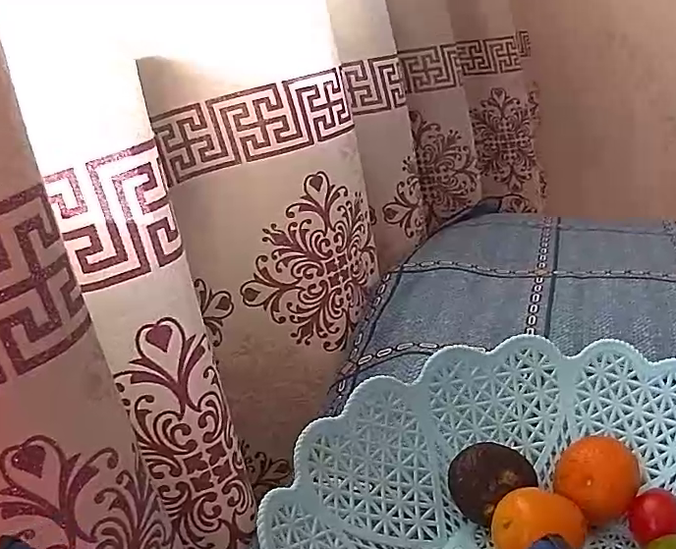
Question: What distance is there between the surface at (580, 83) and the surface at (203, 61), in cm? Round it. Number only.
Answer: 92

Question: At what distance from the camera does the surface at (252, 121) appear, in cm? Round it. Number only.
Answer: 40

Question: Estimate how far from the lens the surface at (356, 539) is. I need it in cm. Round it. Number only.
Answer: 23

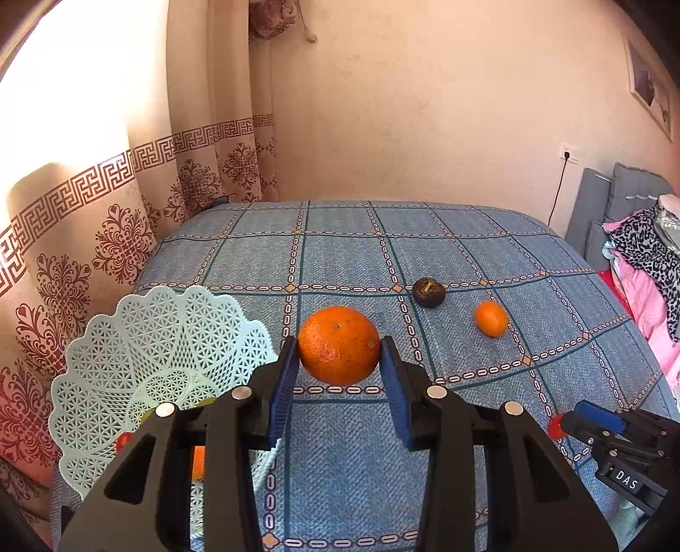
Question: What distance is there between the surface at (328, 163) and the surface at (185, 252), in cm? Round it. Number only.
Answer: 85

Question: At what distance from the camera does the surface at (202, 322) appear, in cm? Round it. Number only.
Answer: 22

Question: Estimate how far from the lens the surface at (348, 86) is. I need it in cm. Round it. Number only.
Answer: 85

